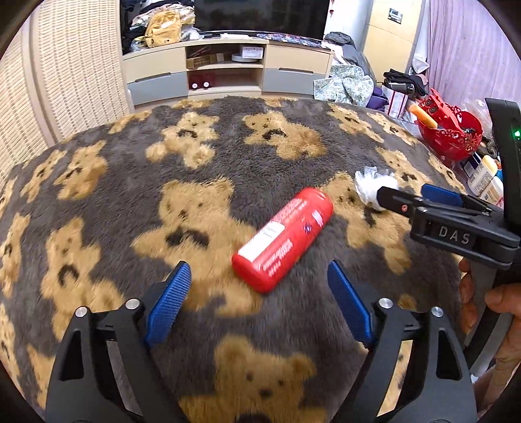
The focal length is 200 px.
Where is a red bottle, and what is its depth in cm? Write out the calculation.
Location: (282, 240)
Edge pixels: (268, 221), (301, 255)
Size in the image = sqrt((301 - 268)^2 + (255 - 221)^2) = 47 px
True size: about 3.3 cm
Depth = focal length * true size / size in the image = 200 * 3.3 / 47 = 14.0 cm
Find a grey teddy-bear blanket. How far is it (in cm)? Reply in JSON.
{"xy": [130, 195], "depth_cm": 17.2}
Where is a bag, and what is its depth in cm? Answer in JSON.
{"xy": [371, 183], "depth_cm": 16.6}
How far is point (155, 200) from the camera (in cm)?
17.1
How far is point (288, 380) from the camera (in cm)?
9.2
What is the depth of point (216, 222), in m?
0.163
